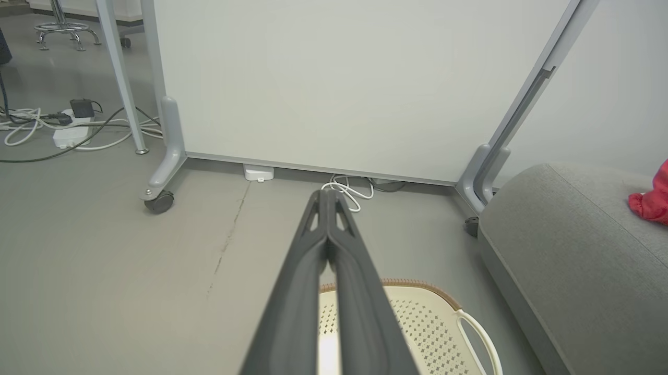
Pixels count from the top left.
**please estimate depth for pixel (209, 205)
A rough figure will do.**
Close to 71 cm.

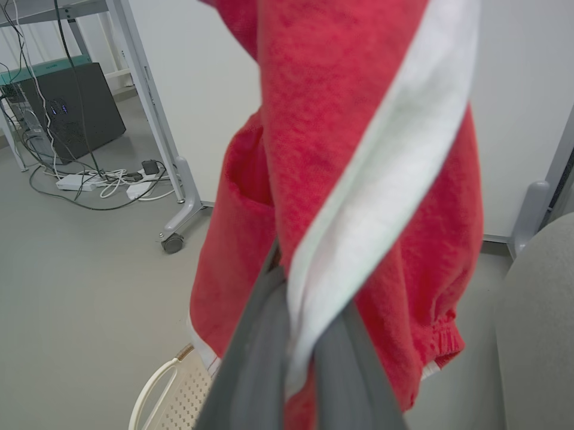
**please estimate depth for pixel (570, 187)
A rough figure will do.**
Close to 57 cm.

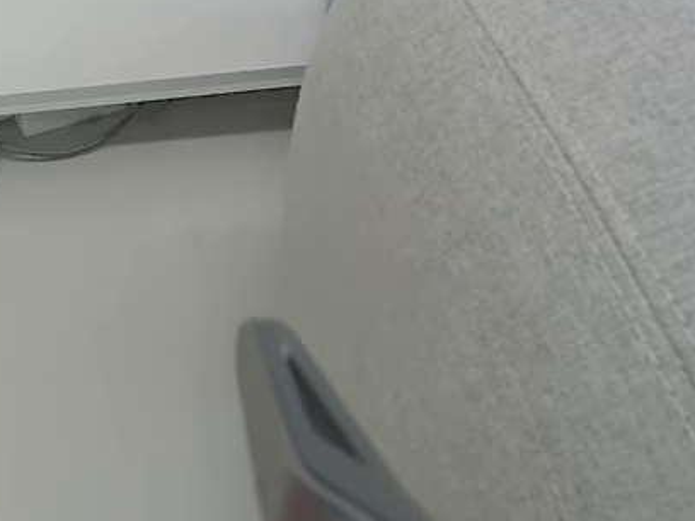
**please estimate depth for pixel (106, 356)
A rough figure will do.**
Close to 60 cm.

